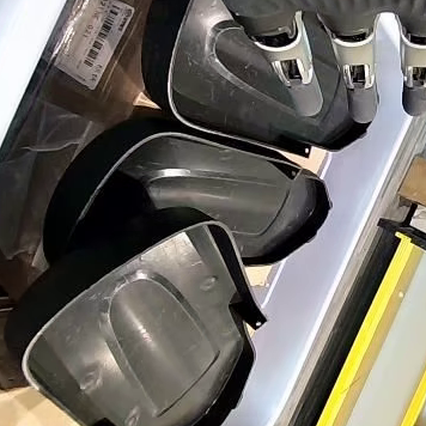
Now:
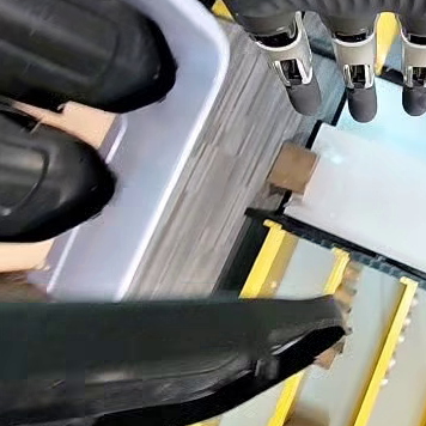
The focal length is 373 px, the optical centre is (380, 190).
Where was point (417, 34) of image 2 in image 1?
on the gripper
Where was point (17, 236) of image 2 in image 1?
[257, 258]
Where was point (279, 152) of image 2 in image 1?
[409, 166]
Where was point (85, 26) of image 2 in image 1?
[319, 75]
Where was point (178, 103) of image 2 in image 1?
[377, 137]
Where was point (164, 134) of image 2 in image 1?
[363, 166]
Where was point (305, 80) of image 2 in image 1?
on the gripper
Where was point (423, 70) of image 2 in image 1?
on the gripper
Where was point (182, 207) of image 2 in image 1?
hidden
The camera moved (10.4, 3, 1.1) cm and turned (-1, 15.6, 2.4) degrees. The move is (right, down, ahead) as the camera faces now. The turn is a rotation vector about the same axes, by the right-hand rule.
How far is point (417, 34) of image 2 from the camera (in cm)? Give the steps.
Match in image 1: it moves with the camera, so can't triangulate
Depth by eye ≈ 12.5 cm
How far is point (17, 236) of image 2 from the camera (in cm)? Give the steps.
Match in image 1: (257, 258)
Lens distortion: small
With the camera's turn undone = (257, 258) rotated by (1, -15.6, -2.4) degrees = (134, 269)
Disparity in x = 134 − 17 = 117 px
Pixels from centre = 134 − 380 = -246 px
Depth = (focal length × move right − pixels from centre × move ahead) / disparity = (373 × 10.4 − (-246) × 1.1) / 117 = (3879.2 − (-270.6)) / 117 = 4149.8 / 117 = 35.5 cm
